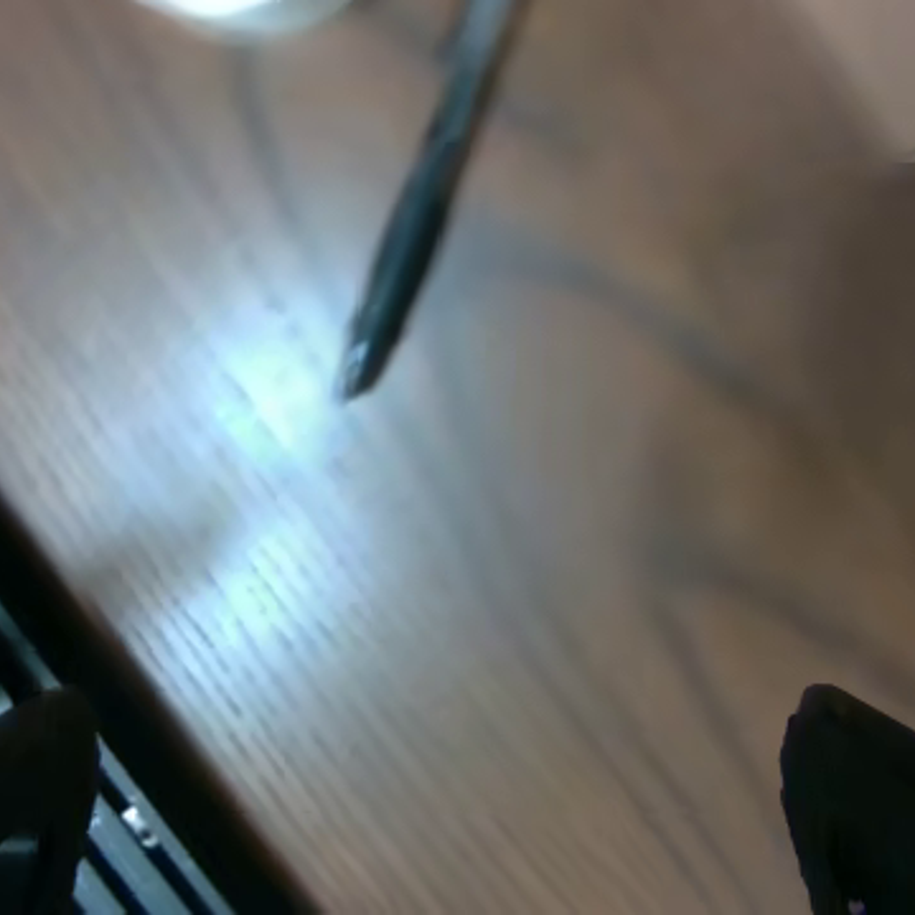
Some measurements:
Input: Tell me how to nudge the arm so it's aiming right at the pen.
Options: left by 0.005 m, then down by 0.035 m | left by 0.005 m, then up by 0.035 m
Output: left by 0.005 m, then up by 0.035 m
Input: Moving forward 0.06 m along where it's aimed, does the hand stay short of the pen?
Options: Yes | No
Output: Yes
